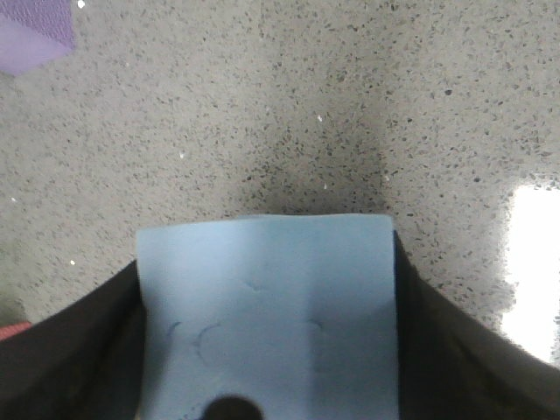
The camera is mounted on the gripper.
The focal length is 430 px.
For the spot at pixel (39,356) versus the spot at pixel (308,376), the deeper object is the spot at pixel (308,376).
For the spot at pixel (502,318) versus the spot at pixel (17,229), the deeper object is the spot at pixel (17,229).
For the spot at pixel (419,194) versus the spot at pixel (509,358), the deeper object is the spot at pixel (419,194).
Looking through the camera, the spot at pixel (155,276) is about 9.7 cm away.
The estimated distance from the spot at pixel (17,229) to the spot at pixel (509,358) is 33.7 cm.
The direct distance between the spot at pixel (502,318) and the spot at pixel (39,356) works out to 20.2 cm.
Straight-line distance, the spot at pixel (308,376) to the spot at pixel (155,276): 4.0 cm.
